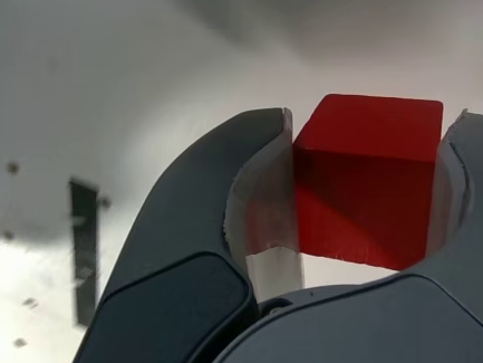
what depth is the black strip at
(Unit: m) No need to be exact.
The z-distance from the camera to the black strip is 0.27 meters.
